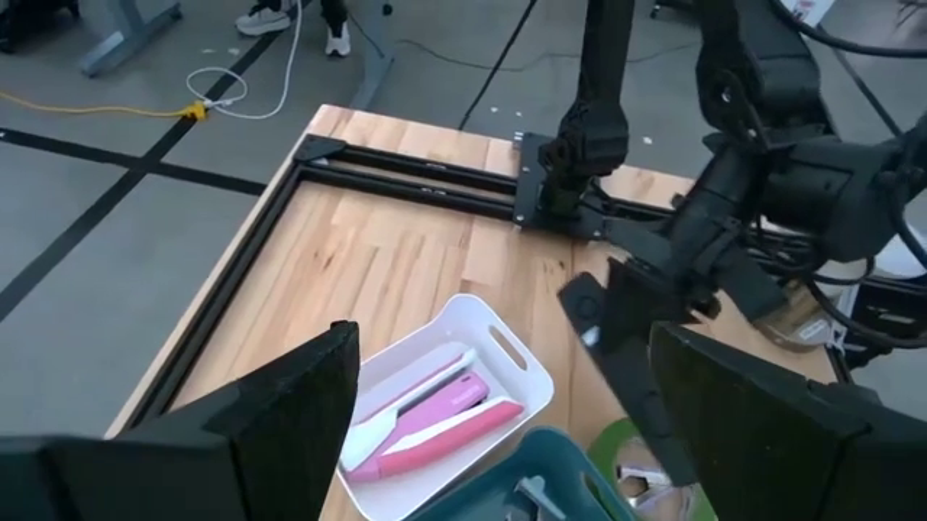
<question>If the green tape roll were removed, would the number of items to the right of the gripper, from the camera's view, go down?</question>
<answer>Yes</answer>
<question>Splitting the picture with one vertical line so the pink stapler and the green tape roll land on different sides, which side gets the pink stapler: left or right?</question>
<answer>Left</answer>
